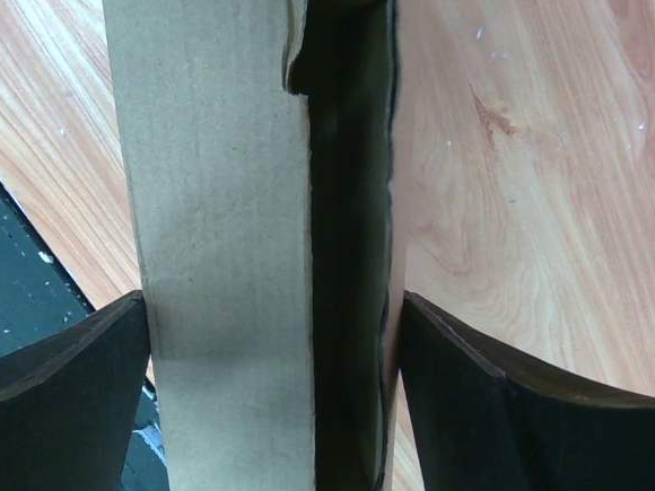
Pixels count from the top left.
the surface at column 79, row 177 observed depth ... 20.5 cm.
the surface at column 564, row 452 camera distance ... 6.4 cm.
real distance the surface at column 514, row 67 to the surface at column 83, row 62 ... 17.8 cm.
